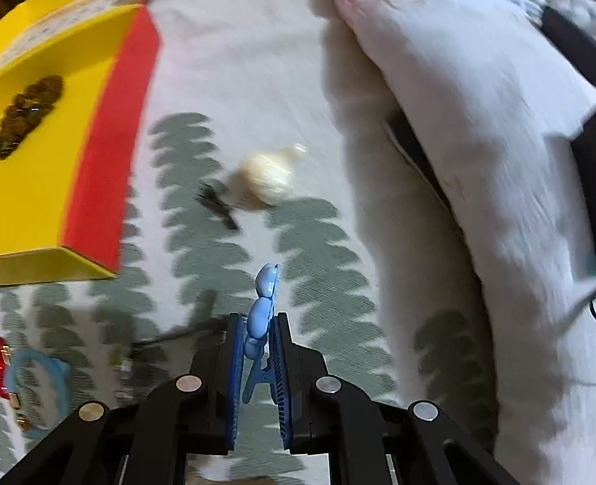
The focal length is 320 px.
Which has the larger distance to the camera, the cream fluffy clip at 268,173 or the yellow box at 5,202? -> the yellow box
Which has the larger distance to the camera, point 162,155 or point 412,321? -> point 162,155
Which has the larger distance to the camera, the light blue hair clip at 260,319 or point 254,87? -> point 254,87
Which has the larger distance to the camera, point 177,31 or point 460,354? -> point 177,31
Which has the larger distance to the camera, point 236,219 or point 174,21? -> point 174,21
